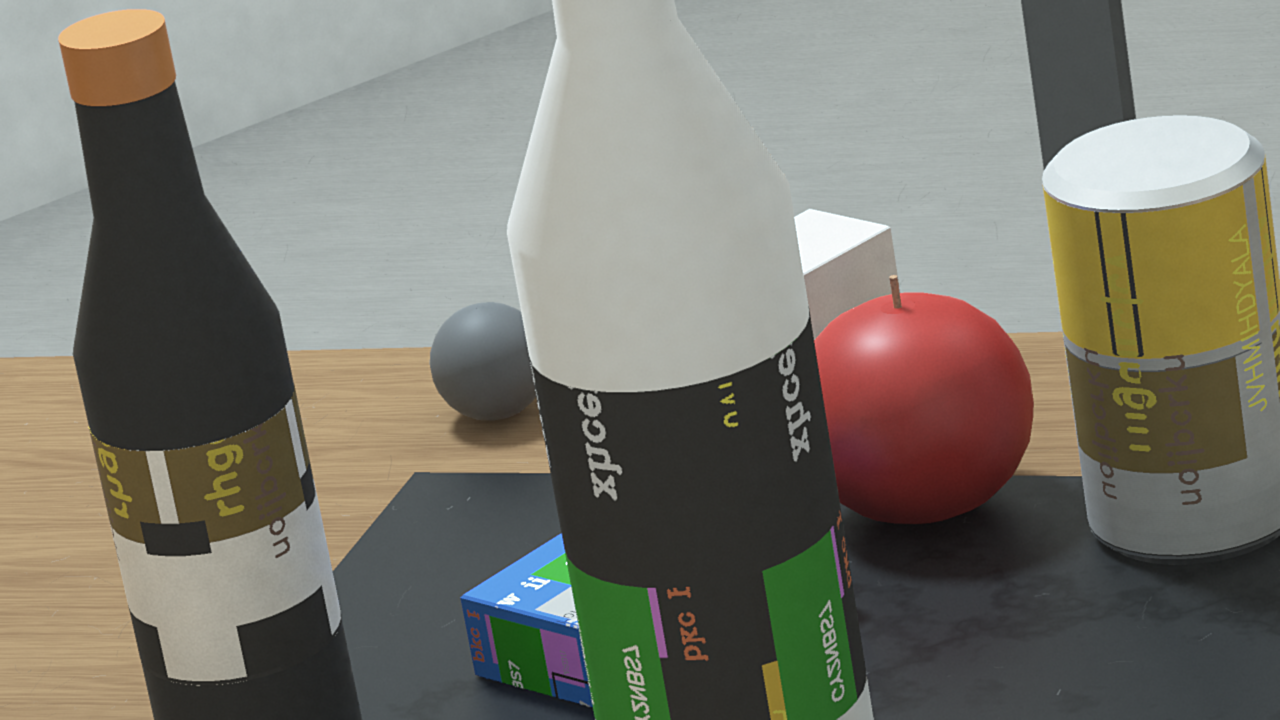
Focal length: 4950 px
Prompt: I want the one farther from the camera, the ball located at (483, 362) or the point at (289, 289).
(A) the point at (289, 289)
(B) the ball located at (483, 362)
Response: (A) the point at (289, 289)

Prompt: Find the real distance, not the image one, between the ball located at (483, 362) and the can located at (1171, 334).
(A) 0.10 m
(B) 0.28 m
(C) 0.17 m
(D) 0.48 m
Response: (B) 0.28 m

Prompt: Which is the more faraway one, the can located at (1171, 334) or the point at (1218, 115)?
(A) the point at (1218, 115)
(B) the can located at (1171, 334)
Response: (A) the point at (1218, 115)

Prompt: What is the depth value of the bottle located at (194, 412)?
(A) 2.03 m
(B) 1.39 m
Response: (B) 1.39 m

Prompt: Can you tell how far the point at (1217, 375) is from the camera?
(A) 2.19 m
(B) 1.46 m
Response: (B) 1.46 m

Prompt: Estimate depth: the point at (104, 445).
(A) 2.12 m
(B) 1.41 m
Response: (B) 1.41 m

